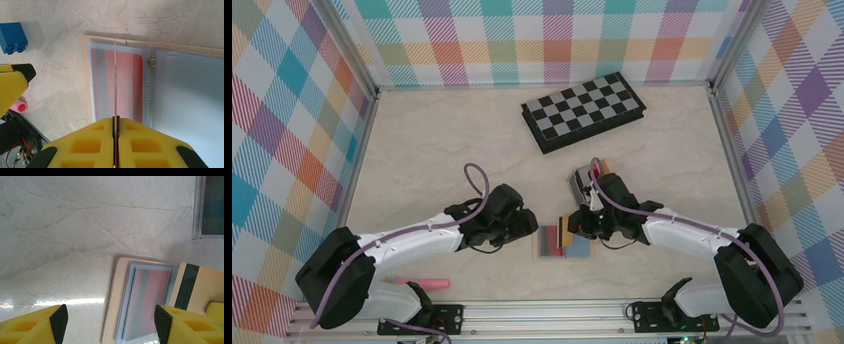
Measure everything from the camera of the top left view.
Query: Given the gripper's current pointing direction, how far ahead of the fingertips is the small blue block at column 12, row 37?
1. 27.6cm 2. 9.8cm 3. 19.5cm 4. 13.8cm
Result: 3
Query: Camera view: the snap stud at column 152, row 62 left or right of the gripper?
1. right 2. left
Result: 1
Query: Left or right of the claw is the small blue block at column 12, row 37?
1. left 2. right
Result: 1
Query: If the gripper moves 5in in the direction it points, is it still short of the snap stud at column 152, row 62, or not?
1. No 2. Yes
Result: 1
